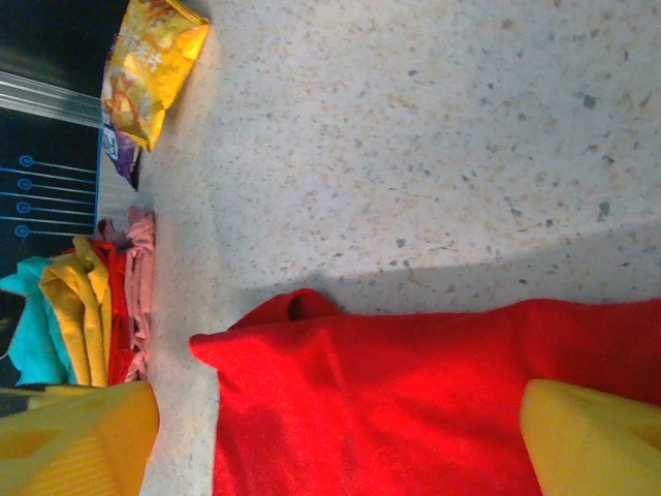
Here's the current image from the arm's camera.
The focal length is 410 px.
Please report how much more distance separates the camera from pixel 247,208 than from pixel 358,473. Measure in m. Digits only. -> 0.125
Please report how much more distance separates the camera from pixel 16,146 than from pixel 302,280. Measure in m. Digits only. -> 0.405
Please report how much more distance separates the camera from pixel 135,120 than from pixel 511,362. Measure in m. Digits only. -> 0.270
is pixel 40,460 closer than 0.12 meters to the camera -> Yes
Estimate, in the real 3D scene, the distance from pixel 40,460 to pixel 358,473. Measure in m. Digits only. -> 0.103
Roughly how far is pixel 302,280 from pixel 16,146 in the actual scene? Measure in m. Digits only. -> 0.647
Say how far pixel 247,208 is from pixel 511,362. Measure in m. Digits only. -> 0.196
